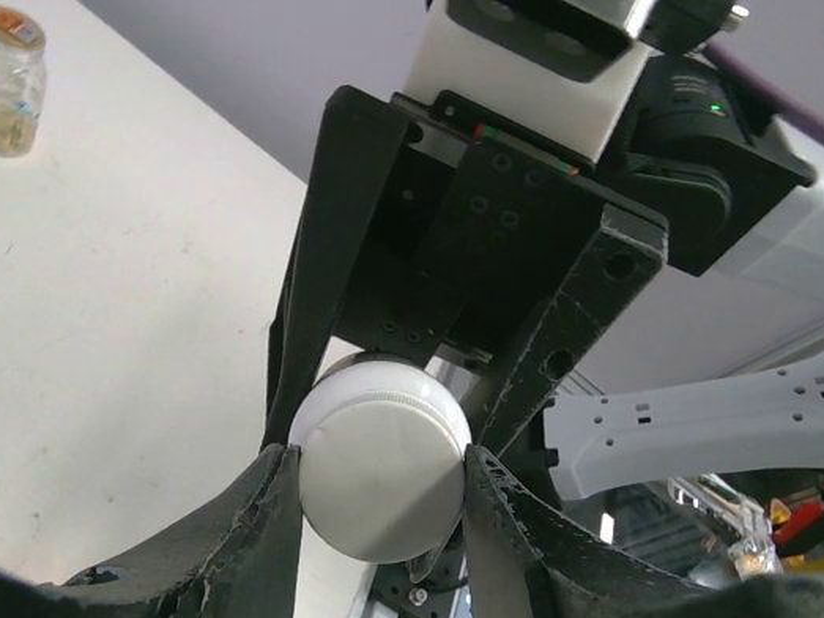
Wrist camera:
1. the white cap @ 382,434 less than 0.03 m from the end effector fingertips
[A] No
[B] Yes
[B] Yes
